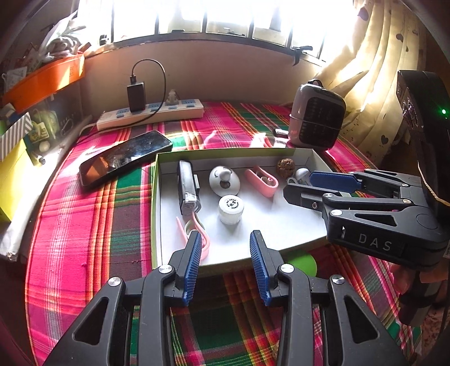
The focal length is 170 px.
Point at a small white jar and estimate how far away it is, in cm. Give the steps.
Pixel: (231, 209)
Endpoints: (231, 194), (231, 225)
Size in pixels = 225 - 194 = 31 px
True size ~ 3.2 cm
Distance from the camera = focal length * true size / size in pixels = 170 * 3.2 / 31 = 17.5 cm
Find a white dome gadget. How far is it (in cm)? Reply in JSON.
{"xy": [224, 181], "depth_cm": 20.0}
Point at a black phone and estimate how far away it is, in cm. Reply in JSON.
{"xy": [125, 159], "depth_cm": 22.7}
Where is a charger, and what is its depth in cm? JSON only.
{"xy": [137, 97], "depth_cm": 30.5}
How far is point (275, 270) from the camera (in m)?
0.077
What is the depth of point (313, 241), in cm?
13.9
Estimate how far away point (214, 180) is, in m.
0.199
